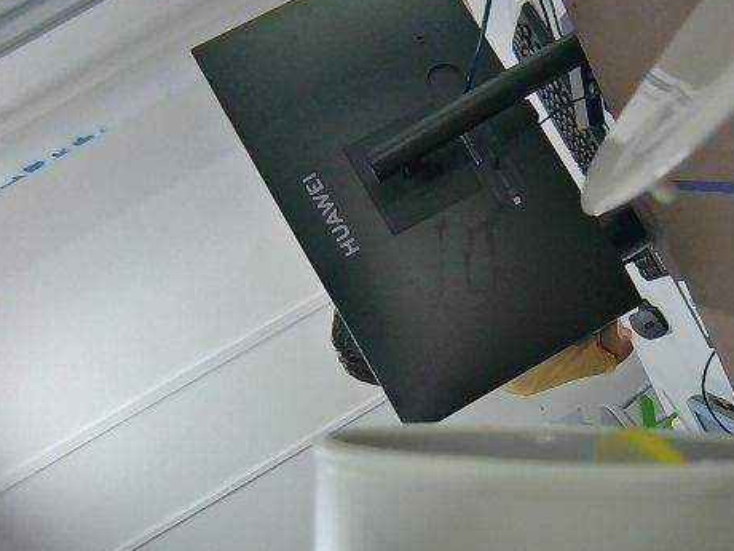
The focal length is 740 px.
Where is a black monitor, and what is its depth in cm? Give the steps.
Location: (463, 267)
Opposite edges: (300, 243), (532, 110)
Apparent span = √((532 - 300)² + (243 - 110)²) = 267 px
Actual span ≈ 31.5 cm
Depth = focal length × actual span / apparent span = 740 × 31.5 / 267 = 87.3 cm
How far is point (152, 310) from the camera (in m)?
2.56
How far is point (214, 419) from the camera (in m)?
2.65
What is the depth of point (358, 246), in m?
0.84
